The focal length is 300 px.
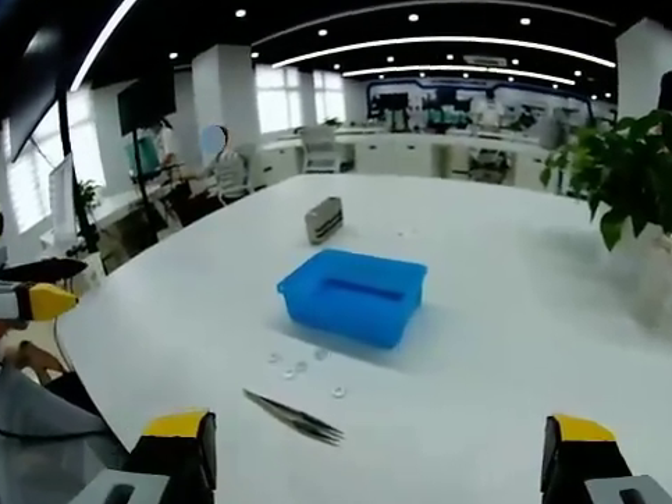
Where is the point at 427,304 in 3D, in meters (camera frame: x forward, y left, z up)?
(0.386, -0.125, -0.071)

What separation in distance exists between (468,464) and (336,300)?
28.0cm

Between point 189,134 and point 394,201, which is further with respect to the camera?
point 189,134

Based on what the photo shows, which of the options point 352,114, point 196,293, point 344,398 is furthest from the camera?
point 352,114

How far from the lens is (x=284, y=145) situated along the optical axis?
3.400 meters

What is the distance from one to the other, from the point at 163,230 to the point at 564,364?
2561mm

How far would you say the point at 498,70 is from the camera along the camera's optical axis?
13.158 ft

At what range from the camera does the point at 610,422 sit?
0.510 ft

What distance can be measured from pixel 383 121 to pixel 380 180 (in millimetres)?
4953

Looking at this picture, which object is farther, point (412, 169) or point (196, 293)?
point (412, 169)

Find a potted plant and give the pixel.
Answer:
(646, 177)

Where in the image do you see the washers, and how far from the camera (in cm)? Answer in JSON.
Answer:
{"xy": [299, 366], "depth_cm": 31.3}

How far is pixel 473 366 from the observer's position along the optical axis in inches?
10.80

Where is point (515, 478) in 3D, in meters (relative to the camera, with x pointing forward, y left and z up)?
(0.152, -0.139, -0.183)

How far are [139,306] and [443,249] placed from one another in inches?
23.18

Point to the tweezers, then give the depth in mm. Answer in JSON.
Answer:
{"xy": [294, 418], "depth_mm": 250}

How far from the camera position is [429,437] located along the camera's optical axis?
0.692ft

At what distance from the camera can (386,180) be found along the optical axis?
105.6 cm

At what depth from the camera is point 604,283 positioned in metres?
0.354

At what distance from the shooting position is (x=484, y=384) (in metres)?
0.250
